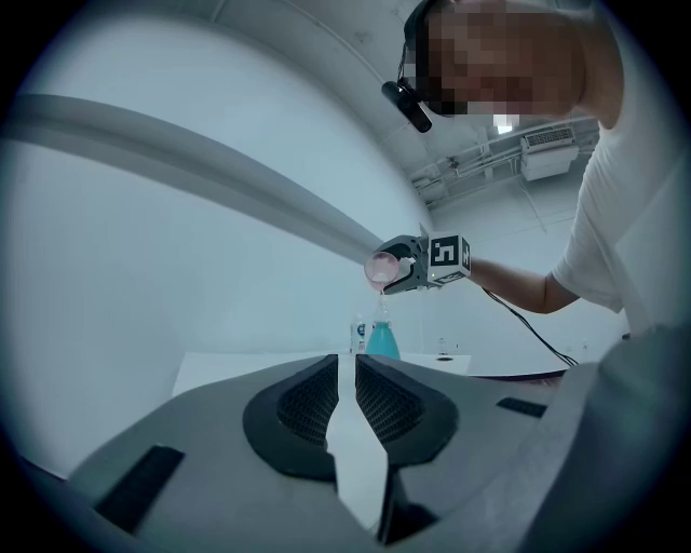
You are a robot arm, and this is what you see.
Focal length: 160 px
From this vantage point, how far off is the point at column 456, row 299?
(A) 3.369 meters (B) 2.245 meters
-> B
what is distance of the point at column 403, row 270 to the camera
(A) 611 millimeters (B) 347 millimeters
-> B
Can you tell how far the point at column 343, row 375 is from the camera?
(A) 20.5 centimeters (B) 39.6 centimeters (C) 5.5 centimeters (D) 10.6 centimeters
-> B
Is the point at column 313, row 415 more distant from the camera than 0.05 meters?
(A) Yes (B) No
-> A
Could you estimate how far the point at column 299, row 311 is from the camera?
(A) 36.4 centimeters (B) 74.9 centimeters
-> B
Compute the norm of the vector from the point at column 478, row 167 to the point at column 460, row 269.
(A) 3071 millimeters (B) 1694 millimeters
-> A
